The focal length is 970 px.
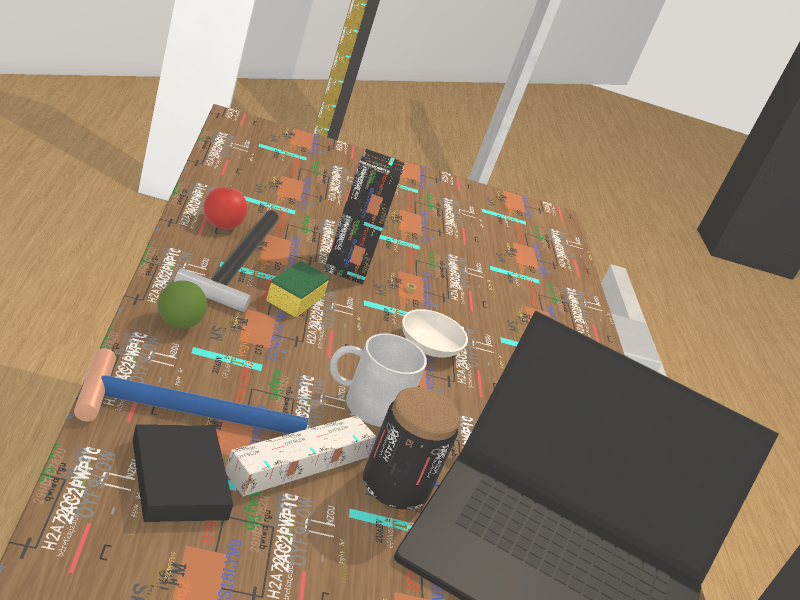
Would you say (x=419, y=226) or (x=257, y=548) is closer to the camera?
(x=257, y=548)

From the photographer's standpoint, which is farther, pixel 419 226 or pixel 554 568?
pixel 419 226

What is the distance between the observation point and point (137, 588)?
3.182ft

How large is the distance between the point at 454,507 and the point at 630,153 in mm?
4050

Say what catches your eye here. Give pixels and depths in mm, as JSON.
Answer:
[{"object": "box", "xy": [364, 215], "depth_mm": 1527}, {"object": "jar", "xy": [411, 448], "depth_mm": 1123}]

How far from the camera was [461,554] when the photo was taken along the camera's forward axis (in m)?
1.133

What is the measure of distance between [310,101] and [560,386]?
312.6 cm

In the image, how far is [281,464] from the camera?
3.697 ft

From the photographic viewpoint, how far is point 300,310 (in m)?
1.450

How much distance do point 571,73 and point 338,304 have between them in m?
4.434

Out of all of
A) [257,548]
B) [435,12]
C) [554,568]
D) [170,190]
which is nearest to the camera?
[257,548]

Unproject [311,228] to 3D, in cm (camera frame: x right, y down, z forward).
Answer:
(-15.5, -12.5, 169.2)

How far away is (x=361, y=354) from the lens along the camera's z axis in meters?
1.288

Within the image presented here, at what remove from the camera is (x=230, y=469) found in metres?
1.129

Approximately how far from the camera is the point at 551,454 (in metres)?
1.274

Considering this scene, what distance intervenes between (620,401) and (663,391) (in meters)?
0.057

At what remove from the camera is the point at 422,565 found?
43.28 inches

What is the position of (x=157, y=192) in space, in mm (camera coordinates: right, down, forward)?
(-777, -344, 3094)
